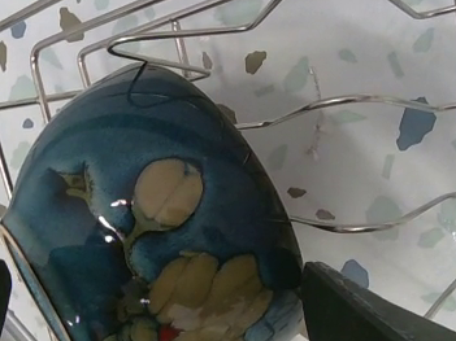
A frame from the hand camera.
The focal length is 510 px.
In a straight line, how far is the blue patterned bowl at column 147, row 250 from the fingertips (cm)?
1.2 cm
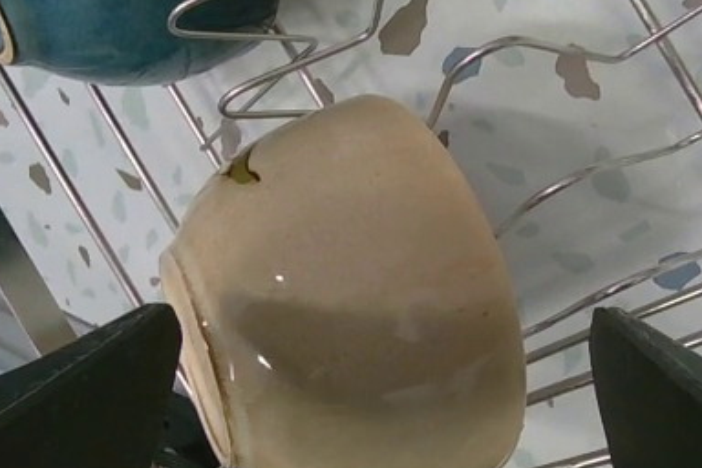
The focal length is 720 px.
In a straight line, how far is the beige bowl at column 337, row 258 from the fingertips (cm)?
2.0 cm
